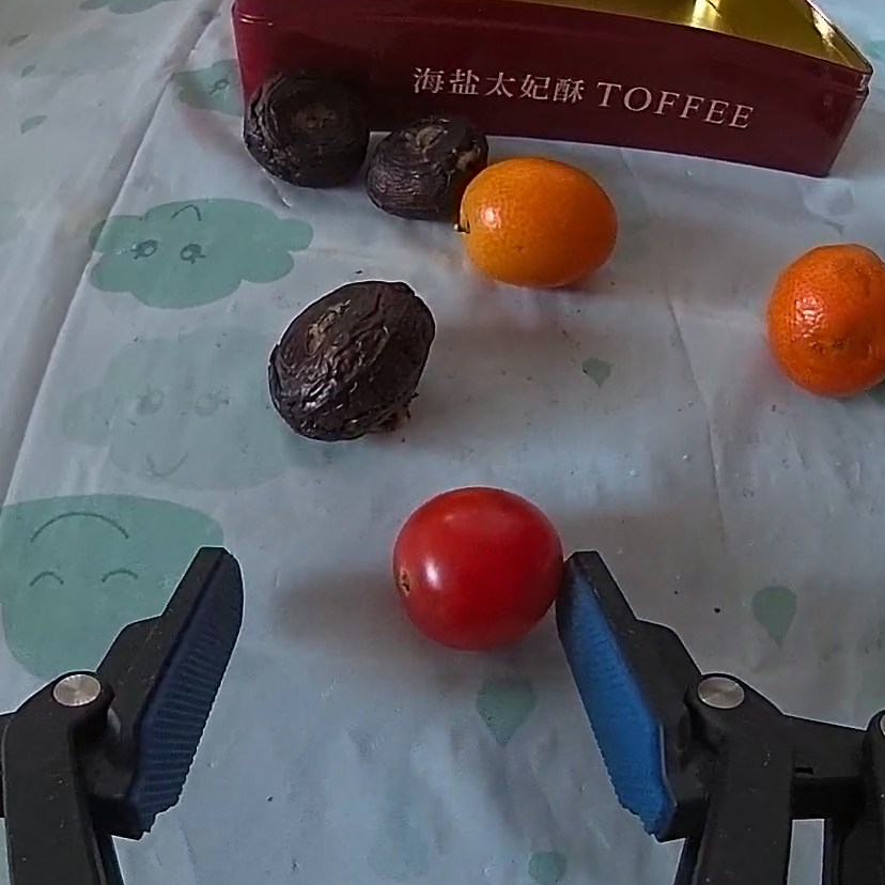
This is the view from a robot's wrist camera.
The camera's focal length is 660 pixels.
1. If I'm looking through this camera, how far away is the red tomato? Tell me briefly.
Somewhere near 4.2 in.
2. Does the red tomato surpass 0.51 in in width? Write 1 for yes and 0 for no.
1
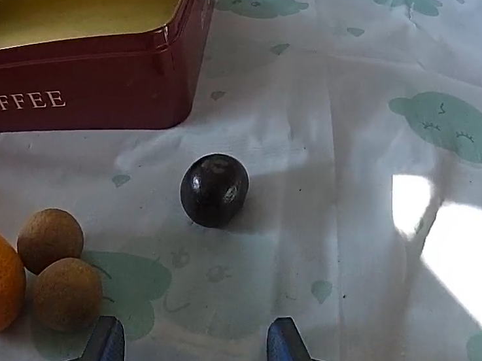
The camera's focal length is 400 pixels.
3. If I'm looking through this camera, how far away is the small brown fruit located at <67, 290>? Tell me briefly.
Somewhere near 4.8 in.
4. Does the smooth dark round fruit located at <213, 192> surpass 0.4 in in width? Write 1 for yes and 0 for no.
1
